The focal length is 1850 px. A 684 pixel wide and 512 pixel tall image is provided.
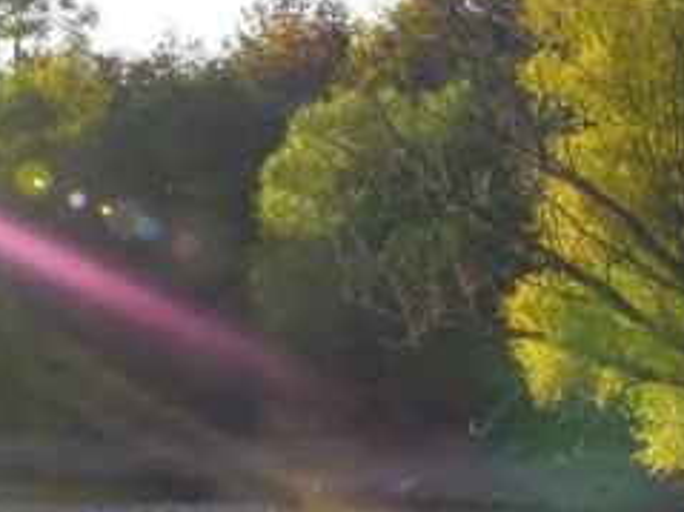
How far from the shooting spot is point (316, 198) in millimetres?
75879

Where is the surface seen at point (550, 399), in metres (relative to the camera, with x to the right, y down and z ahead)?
(6.01, 4.12, 53.16)

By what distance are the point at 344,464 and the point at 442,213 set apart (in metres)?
14.3

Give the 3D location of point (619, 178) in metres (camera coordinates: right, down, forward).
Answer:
(7.23, -2.01, 48.29)

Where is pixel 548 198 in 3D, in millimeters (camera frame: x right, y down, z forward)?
(5279, -1463, 47477)

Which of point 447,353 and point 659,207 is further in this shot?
point 447,353

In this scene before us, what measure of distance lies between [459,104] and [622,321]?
732 cm

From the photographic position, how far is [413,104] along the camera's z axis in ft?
260

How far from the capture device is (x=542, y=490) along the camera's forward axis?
67764 mm

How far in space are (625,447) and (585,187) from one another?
27.6 meters

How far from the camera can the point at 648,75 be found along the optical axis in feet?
157

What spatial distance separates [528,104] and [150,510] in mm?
23111

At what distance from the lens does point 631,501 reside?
63809 mm

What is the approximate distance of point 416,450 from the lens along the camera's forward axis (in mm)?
78560

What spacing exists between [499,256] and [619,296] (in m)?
20.1

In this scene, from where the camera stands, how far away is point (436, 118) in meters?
66.1

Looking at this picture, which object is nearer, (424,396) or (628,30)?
(628,30)

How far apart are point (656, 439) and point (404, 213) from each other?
24.9m

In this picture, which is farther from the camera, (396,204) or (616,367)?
(396,204)

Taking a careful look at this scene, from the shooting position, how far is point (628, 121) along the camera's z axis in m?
48.2

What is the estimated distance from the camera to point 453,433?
79.1m
